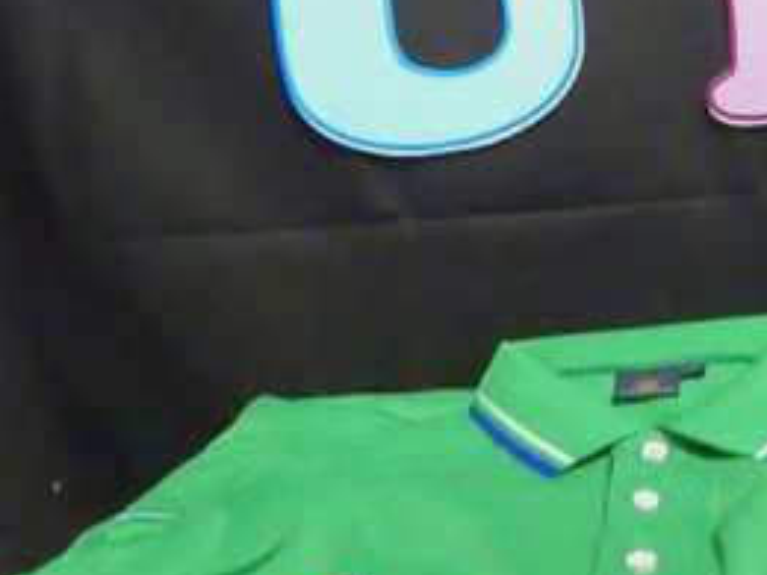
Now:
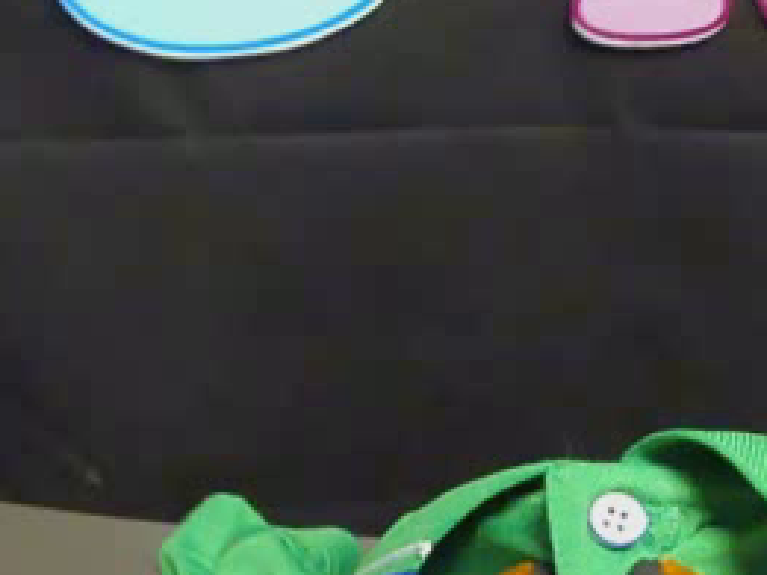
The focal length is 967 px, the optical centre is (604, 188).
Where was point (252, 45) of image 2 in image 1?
[459, 143]
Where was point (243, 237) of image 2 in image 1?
[457, 299]
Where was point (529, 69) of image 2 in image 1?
[679, 151]
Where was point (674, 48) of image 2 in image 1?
out of view
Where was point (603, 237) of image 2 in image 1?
[756, 281]
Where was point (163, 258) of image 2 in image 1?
[388, 321]
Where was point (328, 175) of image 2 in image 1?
[526, 243]
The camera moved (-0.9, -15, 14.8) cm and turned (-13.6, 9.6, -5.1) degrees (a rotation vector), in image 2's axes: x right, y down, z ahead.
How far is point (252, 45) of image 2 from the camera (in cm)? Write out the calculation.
Match in image 1: (459, 143)
Lens distortion: too large to triangulate
Estimated depth ~ 64.9 cm
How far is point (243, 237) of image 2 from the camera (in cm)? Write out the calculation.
Match in image 1: (457, 299)
Lens distortion: too large to triangulate
Estimated depth ~ 70.1 cm
